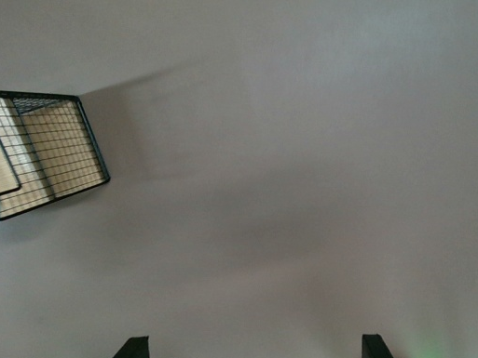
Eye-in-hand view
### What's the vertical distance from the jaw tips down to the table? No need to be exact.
Approx. 48 cm.

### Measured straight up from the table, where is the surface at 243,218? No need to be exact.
Approx. 0 cm.

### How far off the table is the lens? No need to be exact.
Approx. 61 cm.

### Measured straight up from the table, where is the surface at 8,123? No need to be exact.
Approx. 15 cm.

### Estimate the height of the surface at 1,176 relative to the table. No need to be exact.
Approx. 16 cm.

